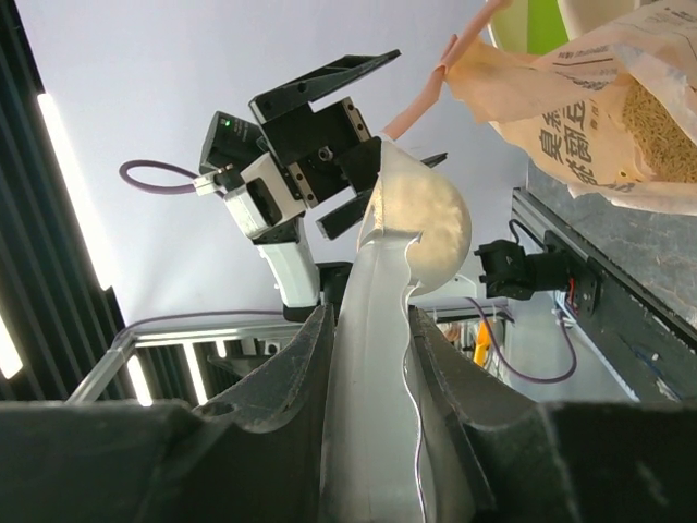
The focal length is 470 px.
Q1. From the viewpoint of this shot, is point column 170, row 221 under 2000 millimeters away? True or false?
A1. True.

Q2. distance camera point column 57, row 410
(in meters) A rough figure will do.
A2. Approximately 0.04 meters.

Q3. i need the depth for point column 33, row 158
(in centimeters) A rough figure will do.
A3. Approximately 245 centimeters.

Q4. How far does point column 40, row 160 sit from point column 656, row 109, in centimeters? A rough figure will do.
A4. Approximately 282 centimeters.

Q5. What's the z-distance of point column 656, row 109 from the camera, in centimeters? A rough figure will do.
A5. Approximately 36 centimeters.

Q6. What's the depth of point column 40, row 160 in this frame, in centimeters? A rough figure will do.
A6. Approximately 249 centimeters.

